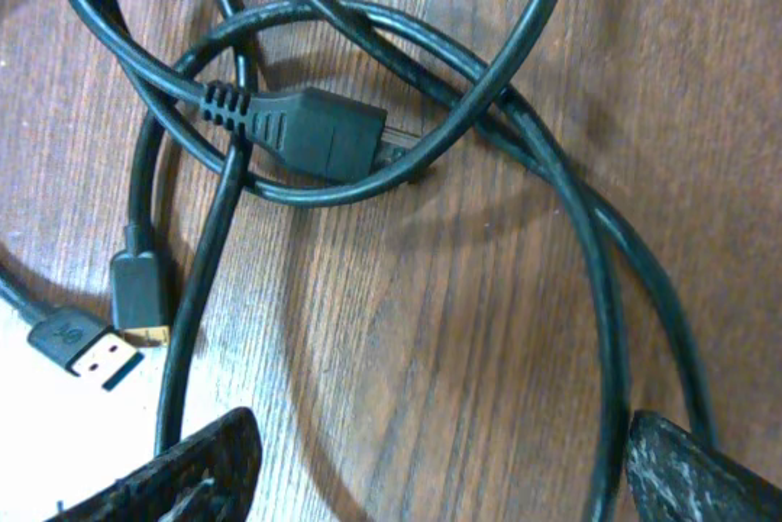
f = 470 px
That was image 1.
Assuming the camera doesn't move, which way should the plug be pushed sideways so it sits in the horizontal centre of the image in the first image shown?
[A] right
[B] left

A

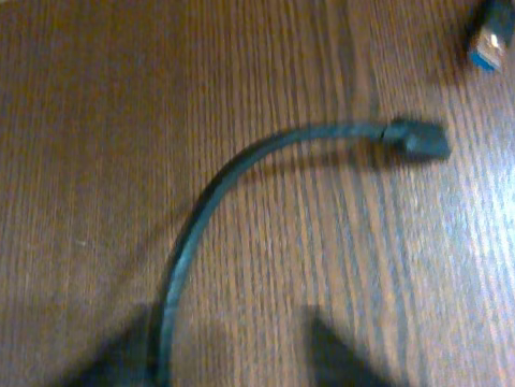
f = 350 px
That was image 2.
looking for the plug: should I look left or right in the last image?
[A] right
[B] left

A

